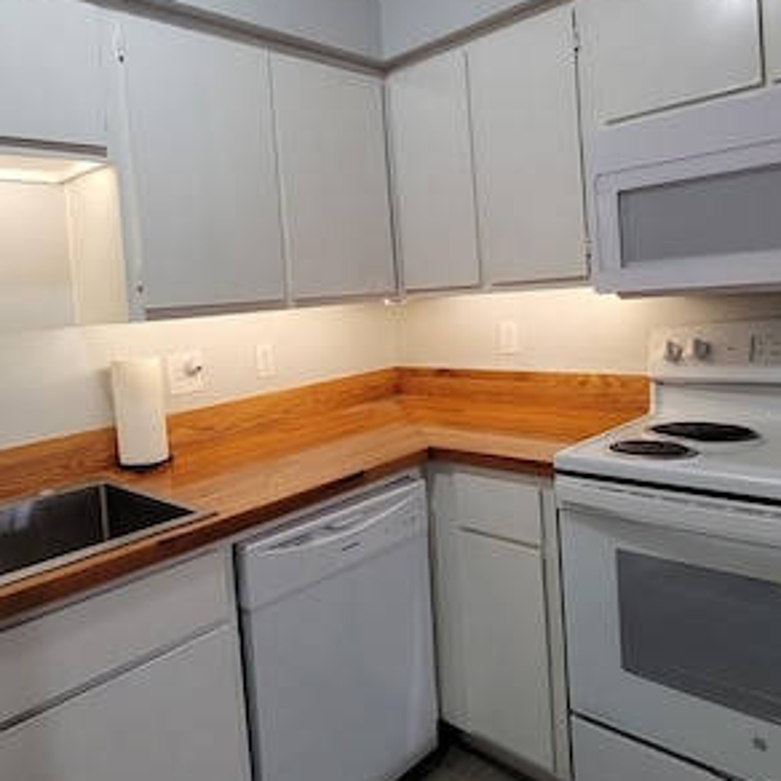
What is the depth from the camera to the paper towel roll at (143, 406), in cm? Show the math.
Edge pixels: (136, 356), (144, 469)
Real span parallel to the image plane: about 30.2 cm
Apparent span = sqrt((144 - 136)^2 + (469 - 356)^2) = 113 px
Focal length: about 680 px
Depth = focal length * real span / apparent span = 680 * 30.2 / 113 = 181.7 cm
